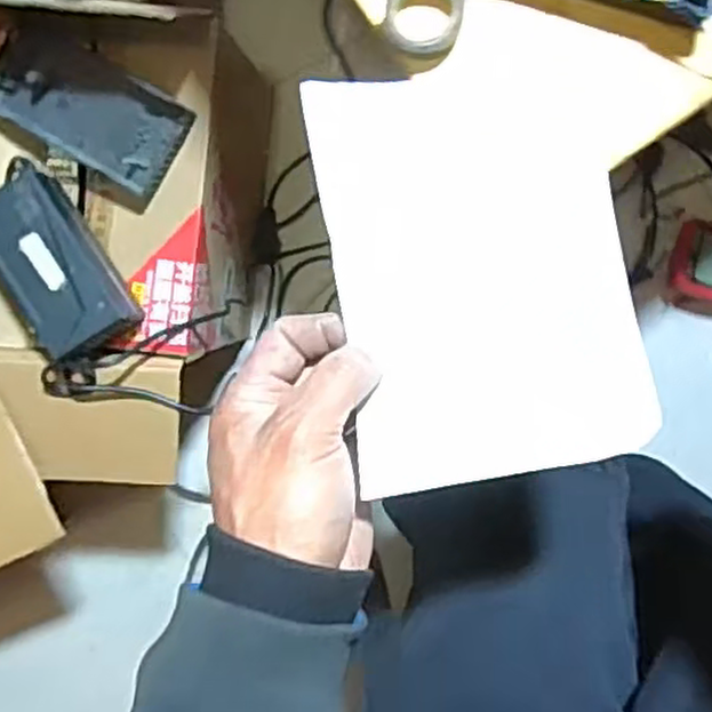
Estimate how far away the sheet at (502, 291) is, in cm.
36.3
